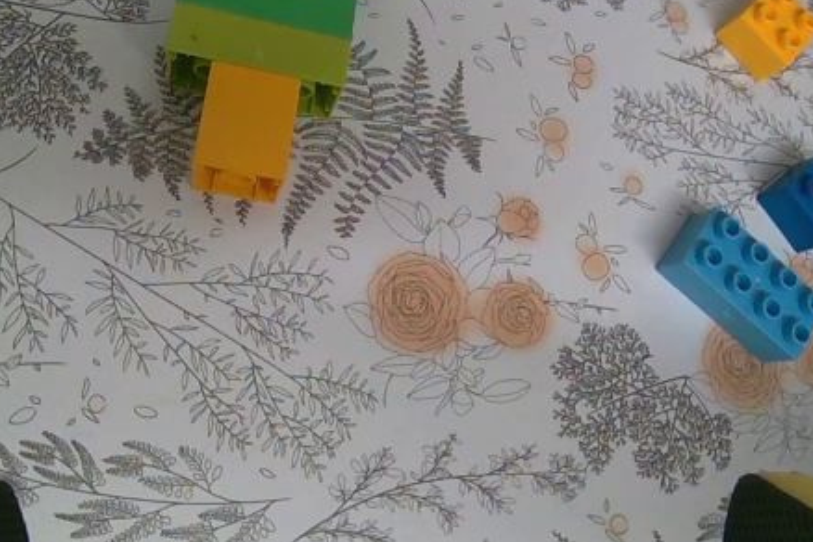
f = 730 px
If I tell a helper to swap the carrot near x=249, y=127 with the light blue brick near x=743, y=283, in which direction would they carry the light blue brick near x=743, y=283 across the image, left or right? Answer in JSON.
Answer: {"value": "left"}
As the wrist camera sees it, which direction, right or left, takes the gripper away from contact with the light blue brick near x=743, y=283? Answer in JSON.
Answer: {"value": "left"}
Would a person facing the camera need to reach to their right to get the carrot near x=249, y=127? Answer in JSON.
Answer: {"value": "yes"}
